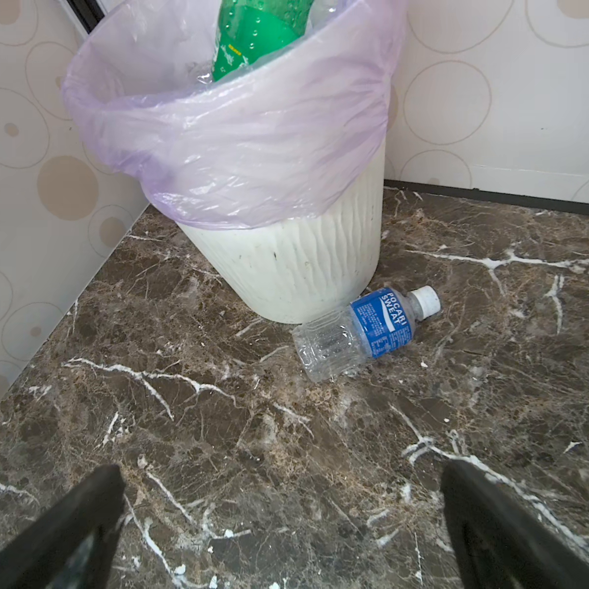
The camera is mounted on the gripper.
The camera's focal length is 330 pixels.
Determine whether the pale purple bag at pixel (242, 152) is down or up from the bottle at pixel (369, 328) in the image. up
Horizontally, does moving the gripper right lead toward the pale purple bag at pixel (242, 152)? nope
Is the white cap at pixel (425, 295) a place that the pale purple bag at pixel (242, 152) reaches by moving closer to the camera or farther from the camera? farther
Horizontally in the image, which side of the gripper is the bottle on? right
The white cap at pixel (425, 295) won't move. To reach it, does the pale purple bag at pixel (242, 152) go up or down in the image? down
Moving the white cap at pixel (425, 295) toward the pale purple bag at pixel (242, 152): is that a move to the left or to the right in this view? left
